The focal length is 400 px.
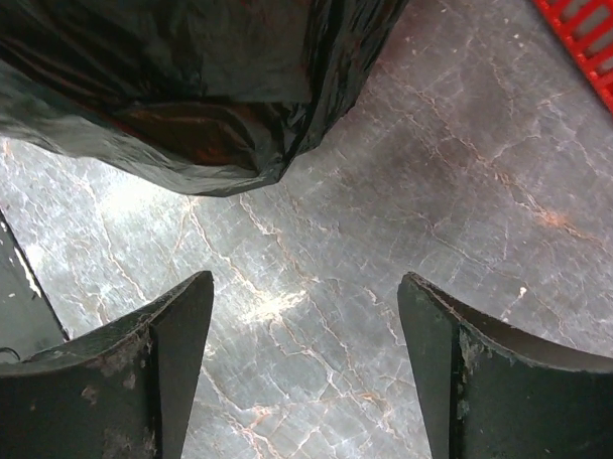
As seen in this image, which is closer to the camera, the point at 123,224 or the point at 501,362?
the point at 501,362

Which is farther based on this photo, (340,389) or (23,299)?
(23,299)

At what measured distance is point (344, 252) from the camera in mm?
295

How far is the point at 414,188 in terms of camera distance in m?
0.290

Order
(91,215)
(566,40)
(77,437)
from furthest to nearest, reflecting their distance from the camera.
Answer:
(91,215), (566,40), (77,437)

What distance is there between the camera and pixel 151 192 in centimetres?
30.7

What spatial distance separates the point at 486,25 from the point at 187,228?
0.269 meters

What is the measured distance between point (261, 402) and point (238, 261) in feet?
0.360

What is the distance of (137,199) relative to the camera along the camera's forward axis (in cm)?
30.8

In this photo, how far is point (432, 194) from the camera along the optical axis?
0.949 feet

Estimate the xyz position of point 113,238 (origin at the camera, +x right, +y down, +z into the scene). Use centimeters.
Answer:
(-15.2, 0.7, 31.0)

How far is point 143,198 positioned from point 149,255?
44 millimetres

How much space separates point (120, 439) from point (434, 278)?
0.249m

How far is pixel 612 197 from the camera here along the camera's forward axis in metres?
0.278

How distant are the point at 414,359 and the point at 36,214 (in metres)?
0.318

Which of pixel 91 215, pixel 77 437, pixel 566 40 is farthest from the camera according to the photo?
pixel 91 215

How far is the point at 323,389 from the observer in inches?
11.66

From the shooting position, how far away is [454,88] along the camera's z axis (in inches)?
11.34

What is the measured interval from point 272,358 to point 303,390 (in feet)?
0.110

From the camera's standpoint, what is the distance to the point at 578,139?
0.920 feet

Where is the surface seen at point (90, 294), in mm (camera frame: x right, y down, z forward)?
(-171, 52, 312)

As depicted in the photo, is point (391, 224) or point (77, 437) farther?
point (391, 224)

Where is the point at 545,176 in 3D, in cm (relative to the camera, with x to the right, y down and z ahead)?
(17.3, -3.8, 28.2)
